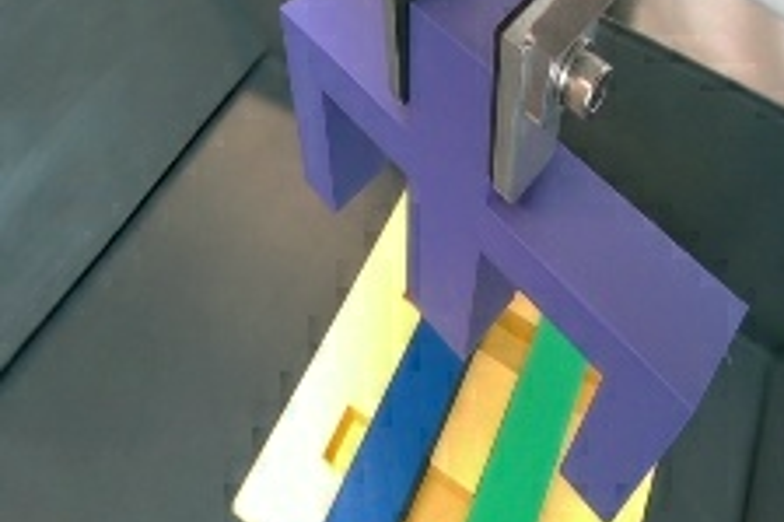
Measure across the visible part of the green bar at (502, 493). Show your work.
True size ≈ 3.6 cm
Opposite edges: (481, 486), (541, 506)
Size in pixels = √((541 - 481)² + (506 - 486)²) = 63 px
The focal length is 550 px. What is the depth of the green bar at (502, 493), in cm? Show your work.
Depth = focal length · true size / size in pixels = 550 · 3.6 / 63 = 31.4 cm
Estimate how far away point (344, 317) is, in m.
0.398
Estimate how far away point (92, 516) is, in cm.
38.7
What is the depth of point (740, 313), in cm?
12.9
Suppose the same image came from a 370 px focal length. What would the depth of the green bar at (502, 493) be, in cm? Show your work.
Depth = focal length · true size / size in pixels = 370 · 3.6 / 63 = 21.1 cm
